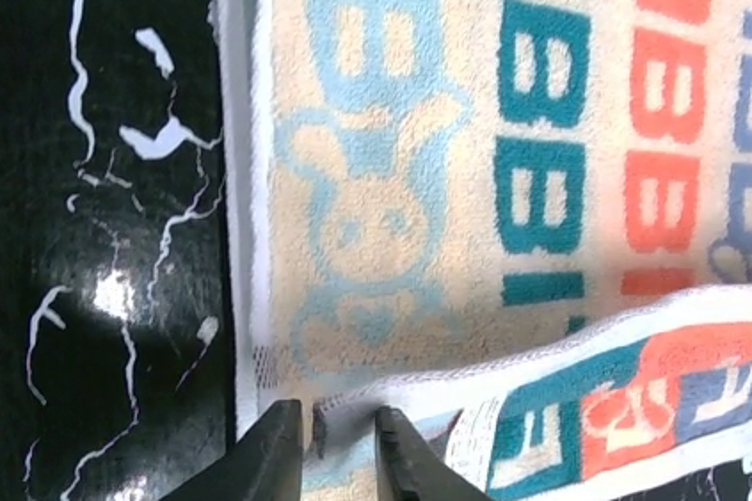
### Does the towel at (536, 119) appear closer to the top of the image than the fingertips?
Yes

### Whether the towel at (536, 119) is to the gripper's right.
Yes

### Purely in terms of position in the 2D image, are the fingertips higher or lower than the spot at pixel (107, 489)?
Higher

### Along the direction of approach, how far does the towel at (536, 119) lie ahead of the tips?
About 10.6 centimetres

